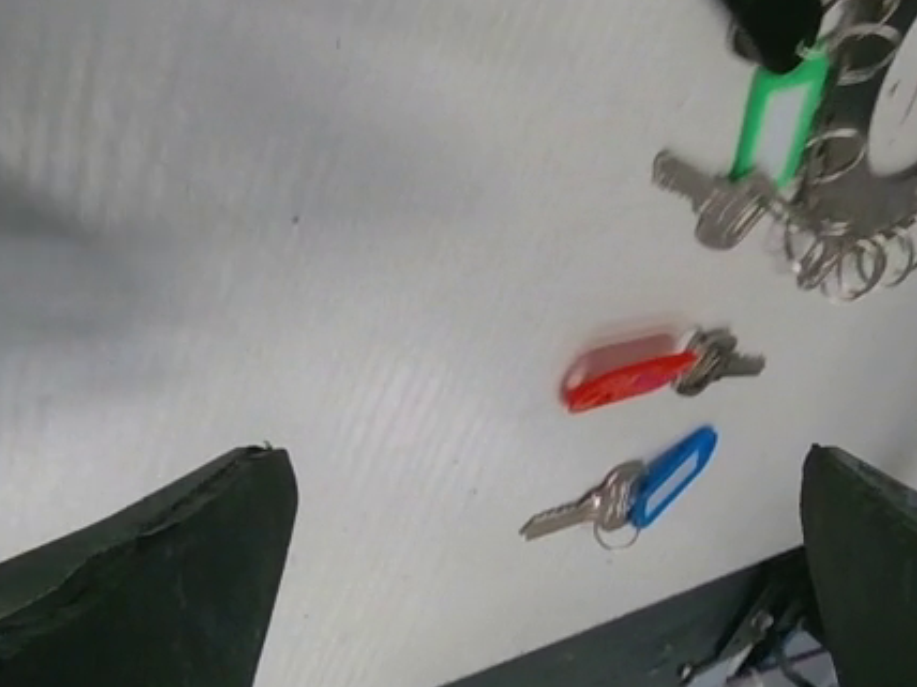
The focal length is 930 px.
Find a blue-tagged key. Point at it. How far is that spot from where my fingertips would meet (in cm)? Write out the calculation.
Where the fingertips would meet: at (541, 464), depth ≈ 14.9 cm
Blue-tagged key: at (669, 476), depth ≈ 32.1 cm
Ahead = object depth - fingertip depth = 32.1 - 14.9 = 17.2 cm
Right of the fingertips ≈ 4.2 cm
Down from the fingertips ≈ 2.5 cm
Distance = √(ahead² + right² + down²) = √(17.2² + 4.2² + 2.5²) = 17.9 cm
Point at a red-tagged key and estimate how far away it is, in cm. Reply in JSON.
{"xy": [626, 377], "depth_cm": 25.3}
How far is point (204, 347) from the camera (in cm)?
15.7
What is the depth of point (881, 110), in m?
0.268
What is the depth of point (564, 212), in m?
0.200
